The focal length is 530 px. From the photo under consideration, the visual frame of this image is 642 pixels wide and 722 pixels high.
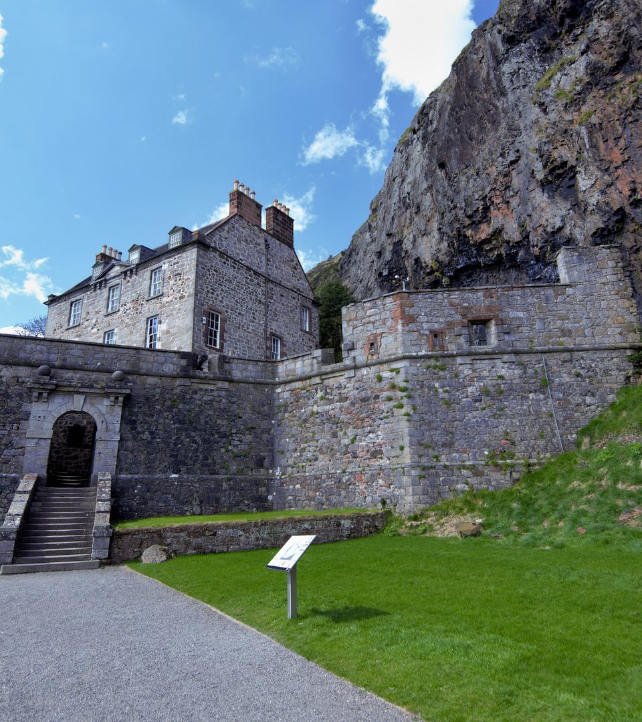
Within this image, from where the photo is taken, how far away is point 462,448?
14.1 meters

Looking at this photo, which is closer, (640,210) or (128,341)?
(640,210)

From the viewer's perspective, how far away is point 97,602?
7660mm

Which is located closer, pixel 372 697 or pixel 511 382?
pixel 372 697

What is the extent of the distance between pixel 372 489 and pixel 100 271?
69.4 feet

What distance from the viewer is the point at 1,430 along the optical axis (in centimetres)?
1443

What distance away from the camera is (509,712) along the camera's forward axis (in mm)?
3750

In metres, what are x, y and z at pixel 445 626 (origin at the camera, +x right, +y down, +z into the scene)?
(1.30, 2.77, 5.48)

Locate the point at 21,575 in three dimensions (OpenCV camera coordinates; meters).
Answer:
(-5.91, 4.24, 10.36)

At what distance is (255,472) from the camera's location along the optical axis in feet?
55.6

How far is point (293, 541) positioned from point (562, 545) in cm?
563

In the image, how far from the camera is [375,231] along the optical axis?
4003 centimetres

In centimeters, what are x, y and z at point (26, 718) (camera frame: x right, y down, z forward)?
(-218, 265, 389)

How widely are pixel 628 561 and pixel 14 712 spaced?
25.6ft

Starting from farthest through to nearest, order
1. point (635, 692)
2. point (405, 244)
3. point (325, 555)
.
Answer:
point (405, 244)
point (325, 555)
point (635, 692)

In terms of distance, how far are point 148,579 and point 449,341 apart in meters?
10.0

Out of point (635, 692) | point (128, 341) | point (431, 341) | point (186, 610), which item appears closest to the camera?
point (635, 692)

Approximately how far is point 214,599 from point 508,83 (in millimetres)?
24523

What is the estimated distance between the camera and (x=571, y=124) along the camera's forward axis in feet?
64.3

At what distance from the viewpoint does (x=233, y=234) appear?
25453mm

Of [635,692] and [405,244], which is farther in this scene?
[405,244]

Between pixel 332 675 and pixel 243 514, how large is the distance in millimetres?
10961

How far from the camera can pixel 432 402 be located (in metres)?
14.7
